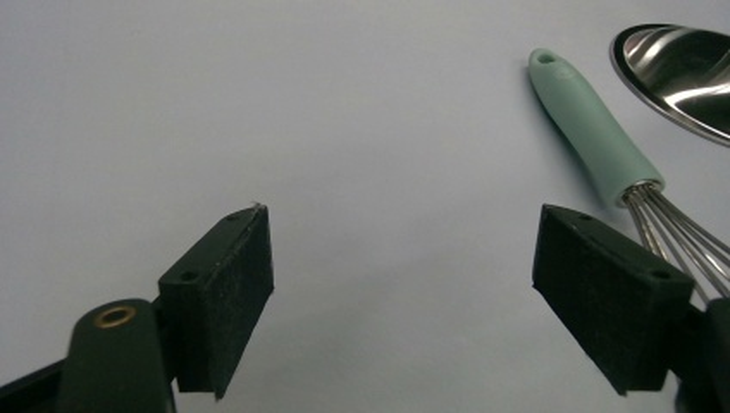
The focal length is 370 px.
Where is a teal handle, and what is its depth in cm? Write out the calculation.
Pixel: (618, 167)
Edges: (570, 140), (608, 110)
Apparent span = sqrt((608 - 570)^2 + (140 - 110)^2) = 48 px
True span: about 2.3 cm
Distance = focal length * true span / apparent span = 370 * 2.3 / 48 = 17.7 cm
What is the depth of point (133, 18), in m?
0.24
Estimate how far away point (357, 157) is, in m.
0.18
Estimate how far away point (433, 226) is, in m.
0.17
